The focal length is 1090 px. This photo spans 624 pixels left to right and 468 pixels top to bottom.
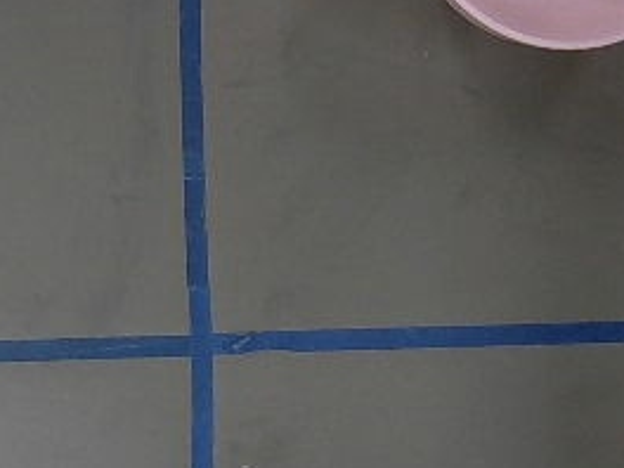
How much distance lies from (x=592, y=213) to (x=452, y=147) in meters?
0.073

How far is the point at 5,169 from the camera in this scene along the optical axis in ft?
1.620

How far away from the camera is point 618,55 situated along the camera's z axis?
52.8cm

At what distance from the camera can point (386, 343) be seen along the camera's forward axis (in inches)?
20.22

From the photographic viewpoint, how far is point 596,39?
0.476 meters

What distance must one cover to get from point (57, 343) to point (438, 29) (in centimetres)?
23.0

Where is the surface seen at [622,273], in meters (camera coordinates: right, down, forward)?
(0.145, 0.018, 0.527)

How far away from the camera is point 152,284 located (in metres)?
0.501

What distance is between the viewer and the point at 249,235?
0.507 meters

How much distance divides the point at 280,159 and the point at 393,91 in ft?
0.204

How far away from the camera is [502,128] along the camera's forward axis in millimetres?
521

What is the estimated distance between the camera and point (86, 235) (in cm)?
49.8

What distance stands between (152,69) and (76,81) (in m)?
0.035

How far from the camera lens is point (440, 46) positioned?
51.8 cm

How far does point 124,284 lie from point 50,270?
0.034 m

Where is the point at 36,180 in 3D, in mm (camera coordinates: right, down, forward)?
(-127, -25, 495)

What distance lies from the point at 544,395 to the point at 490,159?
0.113 meters

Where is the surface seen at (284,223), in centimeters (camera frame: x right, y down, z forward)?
(-1.3, -0.5, 50.8)
